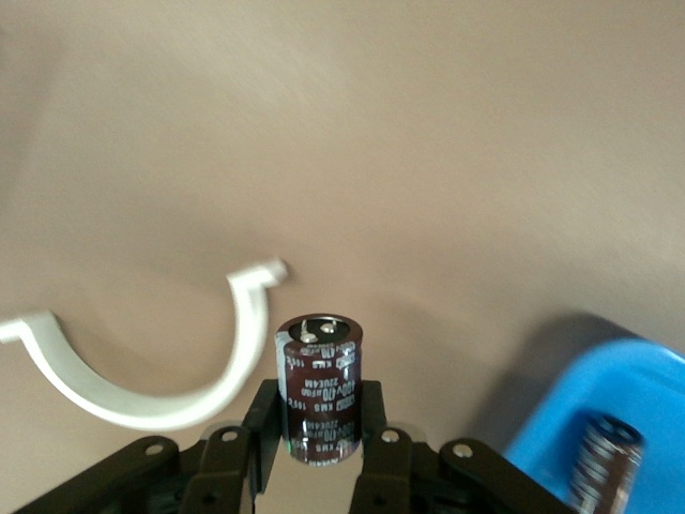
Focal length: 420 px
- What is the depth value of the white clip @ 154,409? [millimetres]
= 289
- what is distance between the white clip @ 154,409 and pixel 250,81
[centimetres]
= 22.8
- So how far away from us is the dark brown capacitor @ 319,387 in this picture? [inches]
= 5.5
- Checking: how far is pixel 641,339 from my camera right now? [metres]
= 0.251
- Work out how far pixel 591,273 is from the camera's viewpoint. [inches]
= 9.6
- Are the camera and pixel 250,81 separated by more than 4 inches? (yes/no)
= Yes
